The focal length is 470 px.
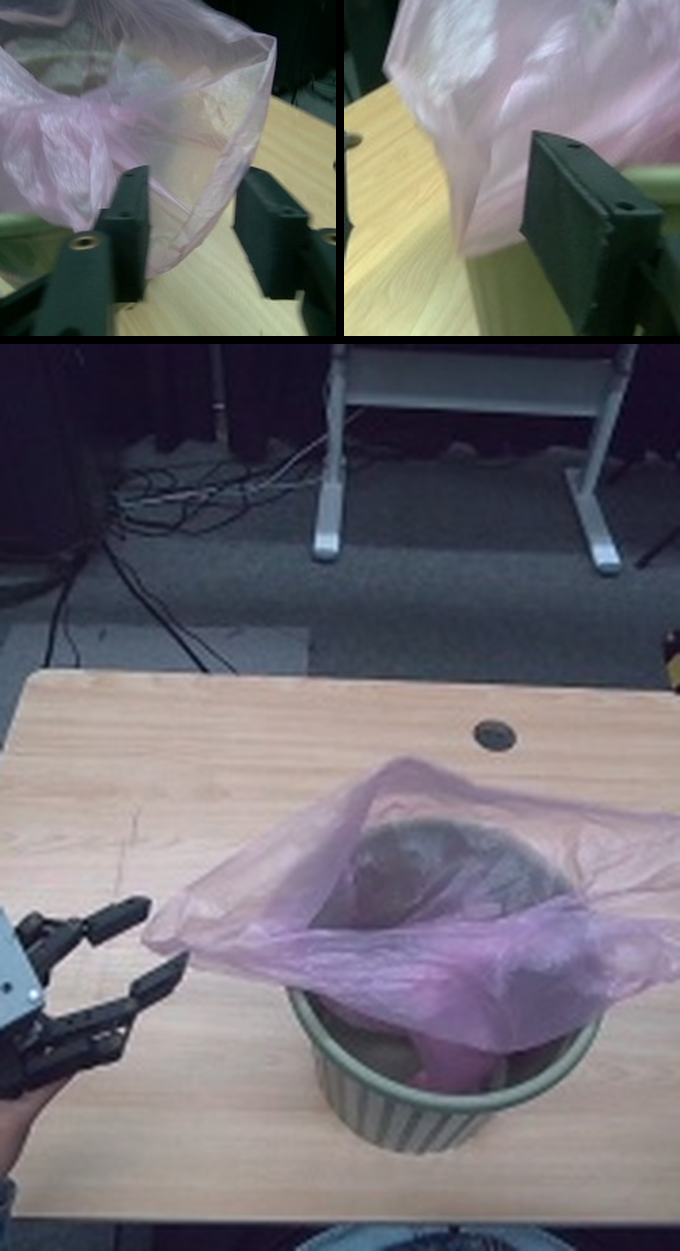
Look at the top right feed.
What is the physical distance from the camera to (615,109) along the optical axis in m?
0.195

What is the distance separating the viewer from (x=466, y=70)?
0.189 meters

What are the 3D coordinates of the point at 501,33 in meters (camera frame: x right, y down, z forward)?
(-0.005, -0.054, 0.191)

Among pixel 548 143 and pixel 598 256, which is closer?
pixel 598 256

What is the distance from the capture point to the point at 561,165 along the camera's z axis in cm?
9.6

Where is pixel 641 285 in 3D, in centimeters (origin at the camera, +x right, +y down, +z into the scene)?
(2.0, 1.9, 8.1)

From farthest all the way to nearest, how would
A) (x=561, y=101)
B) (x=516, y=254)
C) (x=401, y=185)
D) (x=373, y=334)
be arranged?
(x=401, y=185)
(x=373, y=334)
(x=516, y=254)
(x=561, y=101)

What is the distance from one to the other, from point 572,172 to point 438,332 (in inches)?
11.66

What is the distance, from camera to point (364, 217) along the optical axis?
1.547 ft

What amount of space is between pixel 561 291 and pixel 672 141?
127mm

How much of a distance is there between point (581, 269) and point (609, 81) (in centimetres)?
12.2

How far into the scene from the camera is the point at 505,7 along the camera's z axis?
0.630 ft

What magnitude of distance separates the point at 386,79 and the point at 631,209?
174.1 cm

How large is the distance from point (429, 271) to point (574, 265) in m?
0.336

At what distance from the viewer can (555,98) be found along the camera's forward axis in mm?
189

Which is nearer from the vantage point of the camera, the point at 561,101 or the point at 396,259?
the point at 561,101

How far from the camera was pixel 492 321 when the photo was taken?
0.968ft

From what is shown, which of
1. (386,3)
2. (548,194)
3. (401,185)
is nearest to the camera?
(548,194)

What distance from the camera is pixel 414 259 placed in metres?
0.421

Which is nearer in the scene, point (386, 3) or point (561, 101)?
point (561, 101)

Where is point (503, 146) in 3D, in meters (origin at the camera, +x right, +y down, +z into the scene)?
(-0.004, -0.008, 0.189)

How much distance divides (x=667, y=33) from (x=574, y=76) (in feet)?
0.132

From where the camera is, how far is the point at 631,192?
87 mm
